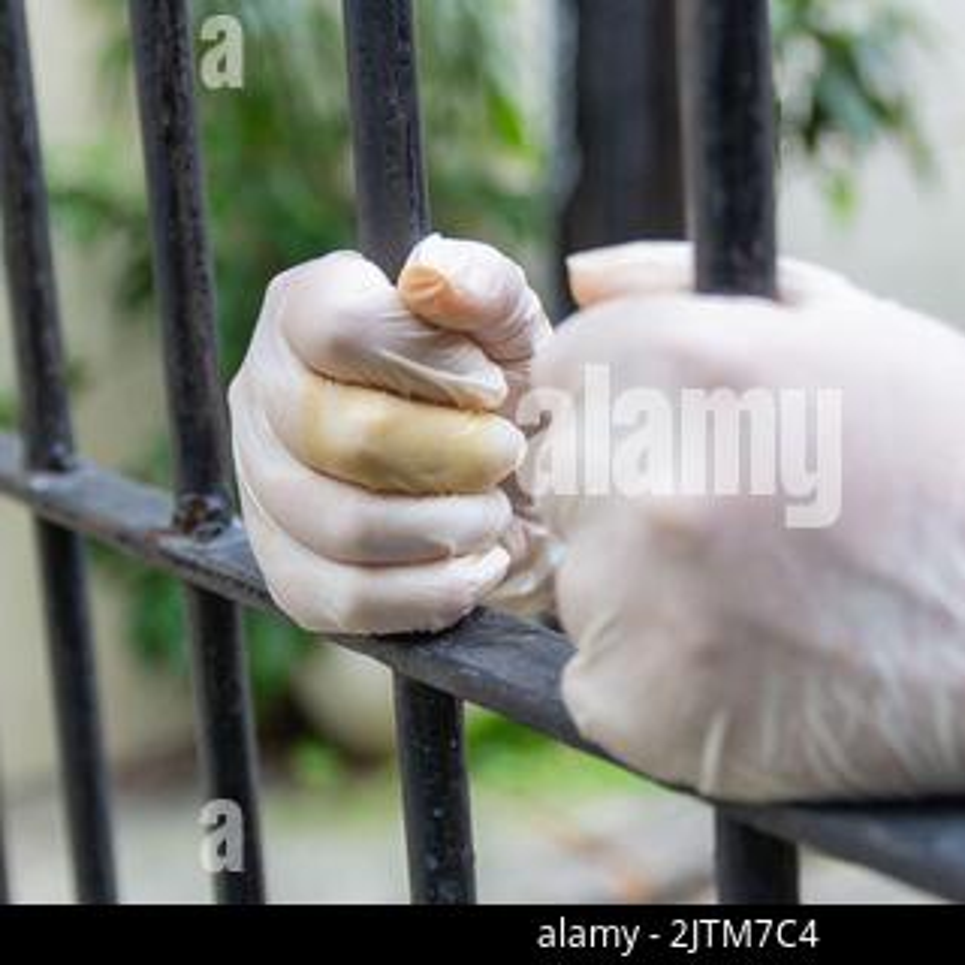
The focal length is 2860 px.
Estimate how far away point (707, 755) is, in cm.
53.1
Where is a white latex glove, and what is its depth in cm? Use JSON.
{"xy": [906, 583], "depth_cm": 51.6}
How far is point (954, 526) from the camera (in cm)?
51.8
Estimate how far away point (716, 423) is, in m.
0.517
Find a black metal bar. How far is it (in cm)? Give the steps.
Position in the image: (435, 794)
Edge pixels: (417, 683), (447, 903)
Apparent span = √((447 - 417)² + (903 - 683)²) = 222 px
Actual span ≈ 5.3 cm
Depth = focal length · actual span / apparent span = 2860 · 5.3 / 222 = 68.3 cm
